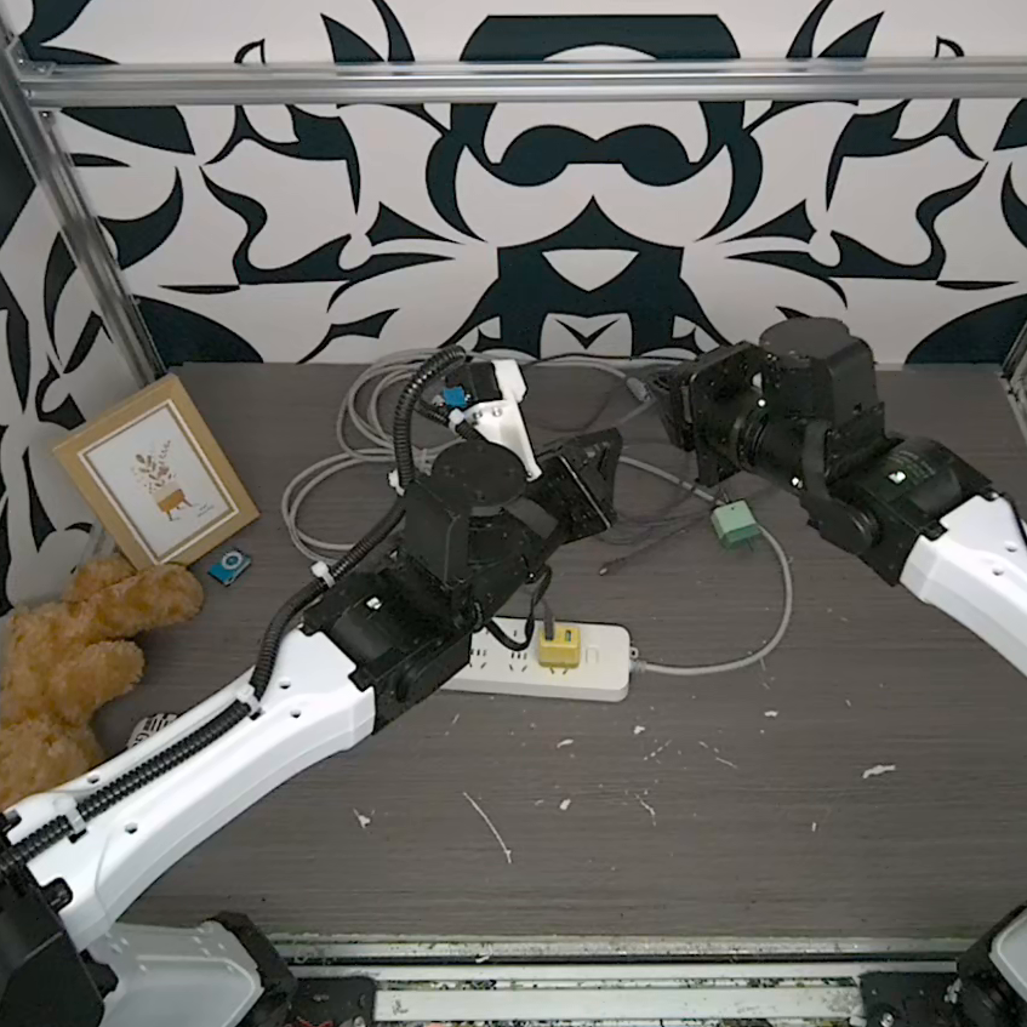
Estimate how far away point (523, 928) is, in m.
0.806
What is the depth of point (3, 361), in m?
0.958
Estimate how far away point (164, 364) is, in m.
1.257
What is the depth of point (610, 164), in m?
1.040
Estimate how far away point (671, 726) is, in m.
0.929
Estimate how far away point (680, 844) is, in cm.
85.9
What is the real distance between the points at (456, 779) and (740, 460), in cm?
45.2
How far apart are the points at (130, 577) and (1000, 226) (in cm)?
107.4
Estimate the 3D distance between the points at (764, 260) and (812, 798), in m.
0.635
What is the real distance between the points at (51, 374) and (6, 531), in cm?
19.1
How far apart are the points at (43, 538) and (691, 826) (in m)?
0.762
